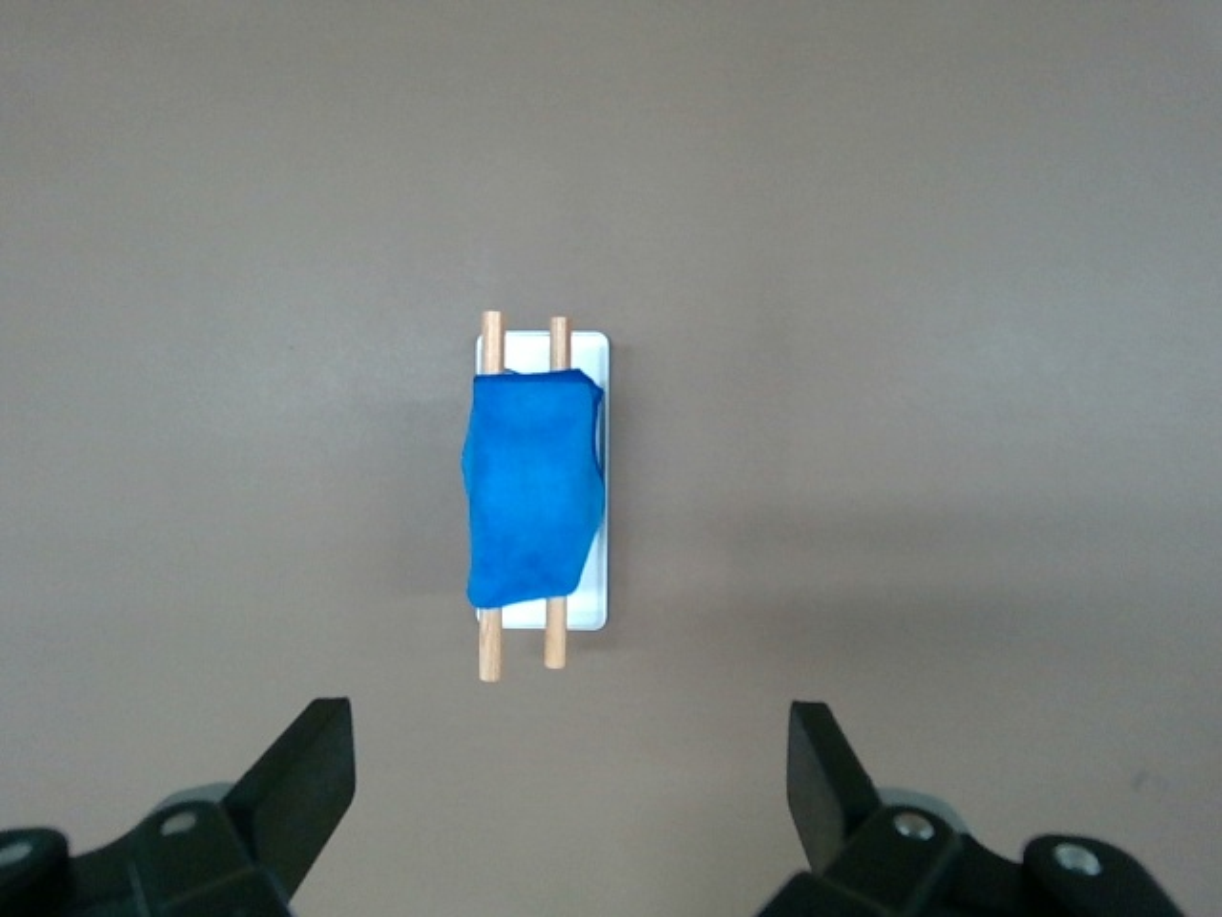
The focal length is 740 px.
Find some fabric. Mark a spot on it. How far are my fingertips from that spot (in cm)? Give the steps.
Where the fingertips would meet: at (570, 746), depth: about 16.4 cm
Fabric: at (531, 472), depth: about 47.8 cm
Ahead = object depth - fingertip depth = 47.8 - 16.4 = 31.4 cm
Right of the fingertips: about -4.5 cm
Down from the fingertips: about -5.8 cm
Total distance = sqrt(ahead^2 + right^2 + down^2) = sqrt(31.4^2 + (-4.5)^2 + (-5.8)^2) = 32.2 cm
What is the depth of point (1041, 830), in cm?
61.5
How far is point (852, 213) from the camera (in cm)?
59.8
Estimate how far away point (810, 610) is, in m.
0.611
